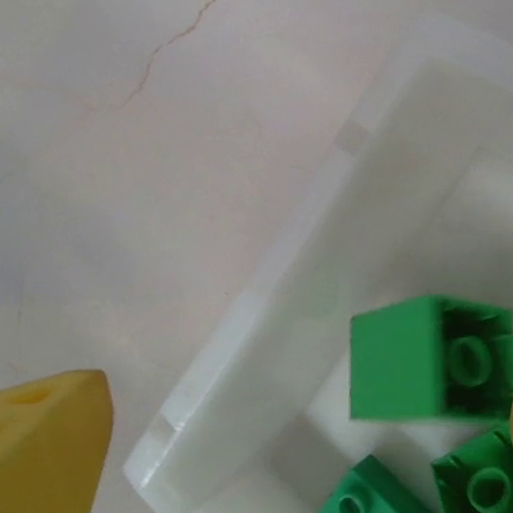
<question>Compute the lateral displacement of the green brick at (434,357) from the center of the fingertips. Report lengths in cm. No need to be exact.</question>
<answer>right: 3 cm</answer>
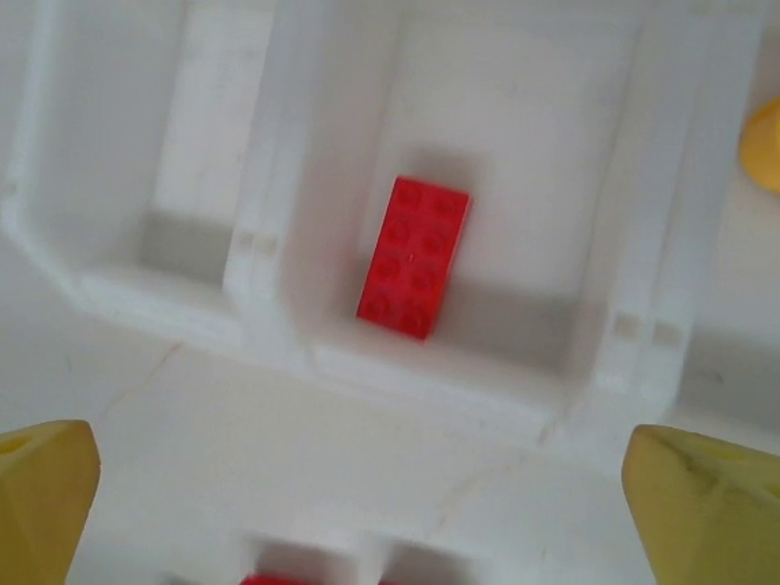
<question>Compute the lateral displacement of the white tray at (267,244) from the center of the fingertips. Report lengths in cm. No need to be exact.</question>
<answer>left: 3 cm</answer>
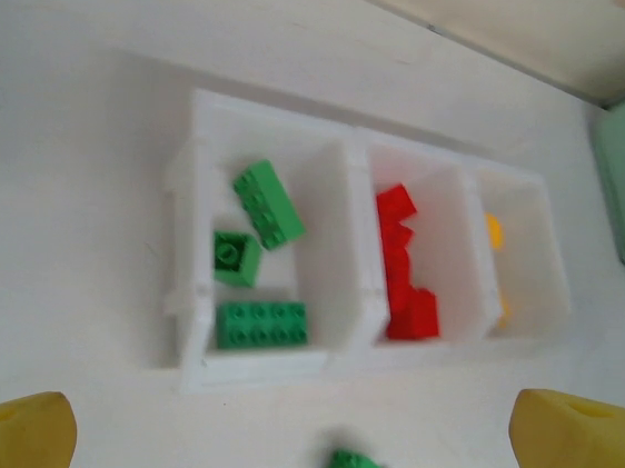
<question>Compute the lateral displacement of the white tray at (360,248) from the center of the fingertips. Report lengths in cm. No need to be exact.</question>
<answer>right: 5 cm</answer>
